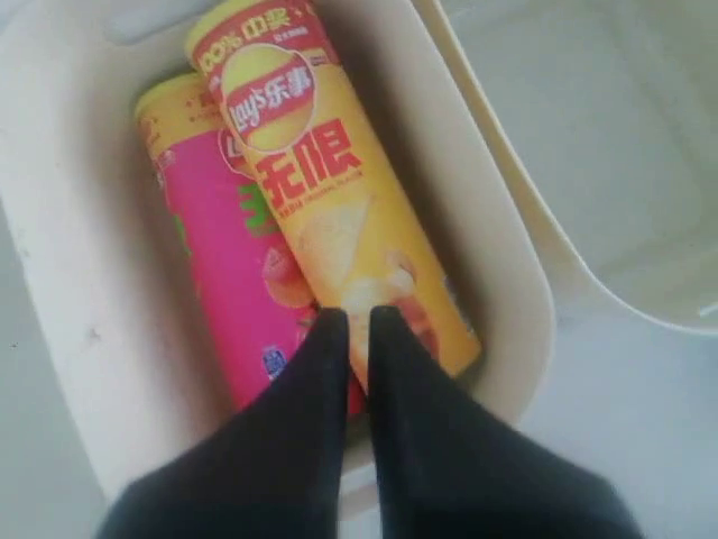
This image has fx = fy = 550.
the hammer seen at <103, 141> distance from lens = No hammer in view.
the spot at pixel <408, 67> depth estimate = 24.3 cm.
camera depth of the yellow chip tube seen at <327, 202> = 25.8 cm.
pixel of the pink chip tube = <226, 264>
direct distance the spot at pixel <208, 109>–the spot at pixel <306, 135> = 6.5 cm.
